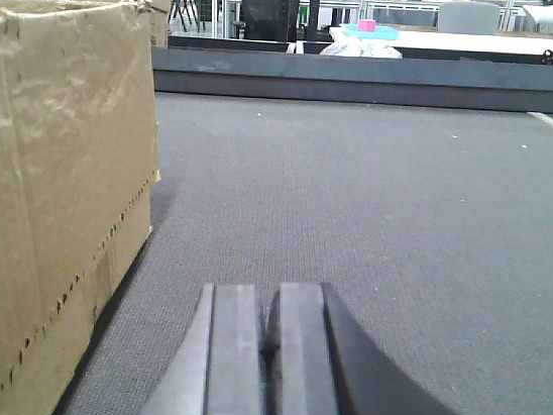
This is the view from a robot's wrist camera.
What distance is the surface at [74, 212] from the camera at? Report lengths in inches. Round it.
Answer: I'd say 10 inches.
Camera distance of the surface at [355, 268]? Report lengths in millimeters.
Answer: It's 425 millimeters away.
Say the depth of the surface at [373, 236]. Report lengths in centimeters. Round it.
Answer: Somewhere near 48 centimeters.
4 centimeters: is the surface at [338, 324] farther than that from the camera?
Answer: Yes
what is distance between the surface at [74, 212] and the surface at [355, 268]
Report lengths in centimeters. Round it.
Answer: Straight line: 24 centimeters.
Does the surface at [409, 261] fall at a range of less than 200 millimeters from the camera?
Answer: No
